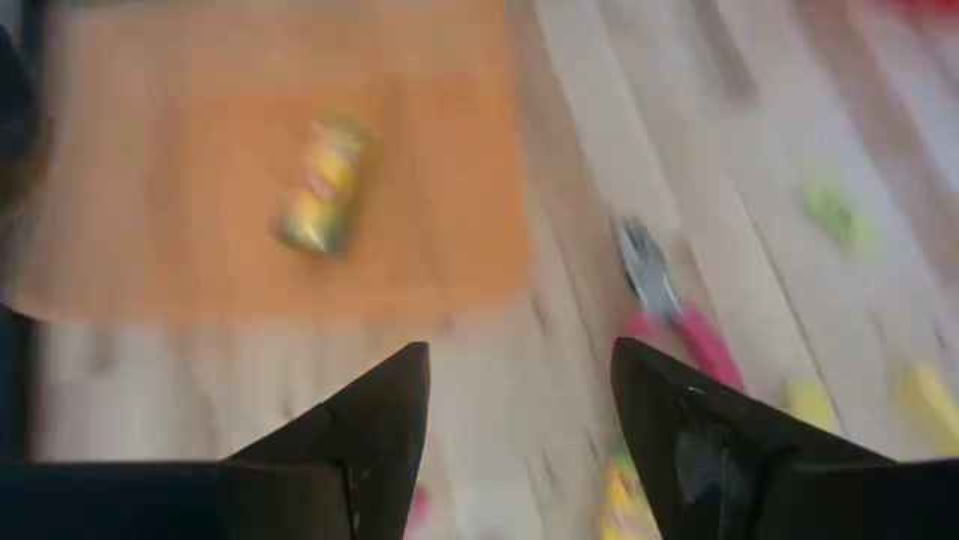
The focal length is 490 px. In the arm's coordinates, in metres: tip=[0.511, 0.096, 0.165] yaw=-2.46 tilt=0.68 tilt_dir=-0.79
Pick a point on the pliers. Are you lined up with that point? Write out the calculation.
Pliers: pixel (661, 309)
Spot straight below the gripper: (526, 408)
Error right in the picture ≈ 0.082 m
Error up in the picture ≈ 0.057 m
Picture right, in the arm's axes = (cos(yaw), sin(yaw)) = (cos(-2.46), sin(-2.46)) = (-0.777, -0.630)
Picture up, in the arm's axes = (-sin(yaw), cos(yaw)) = (0.630, -0.777)
Move = error right * picture right + error up * picture up = 0.082 * (-0.777, -0.630) + 0.057 * (0.630, -0.777) = (-0.028, -0.096) m
New position = tip + move = (0.511, 0.096) + (-0.028, -0.096) = (0.483, 0.000) m
Length of the move = sqrt((-0.028)^2 + (-0.096)^2) = 0.100 m
Lined up (within 0.02 m)? 0.100 >= 0.02, so no
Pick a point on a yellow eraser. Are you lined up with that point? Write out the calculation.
Yellow eraser: pixel (806, 396)
Spot straight below the gripper: (526, 408)
Error right in the picture ≈ 0.159 m
Error up in the picture ≈ 0.006 m
Picture right, in the arm's axes = (cos(yaw), sin(yaw)) = (cos(-2.46), sin(-2.46)) = (-0.777, -0.630)
Picture up, in the arm's axes = (-sin(yaw), cos(yaw)) = (0.630, -0.777)
Move = error right * picture right + error up * picture up = 0.159 * (-0.777, -0.630) + 0.006 * (0.630, -0.777) = (-0.120, -0.105) m
New position = tip + move = (0.511, 0.096) + (-0.120, -0.105) = (0.391, -0.009) m
Length of the move = sqrt((-0.120)^2 + (-0.105)^2) = 0.159 m
Lined up (within 0.02 m)? 0.159 >= 0.02, so no
